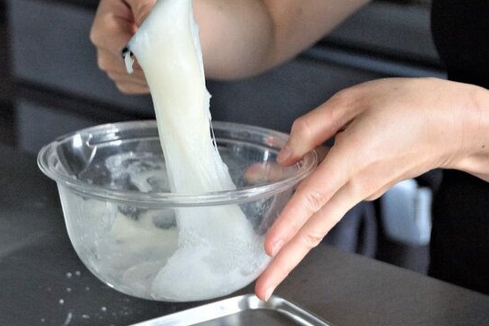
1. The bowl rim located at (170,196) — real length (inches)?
Somewhere around 6.6 inches.
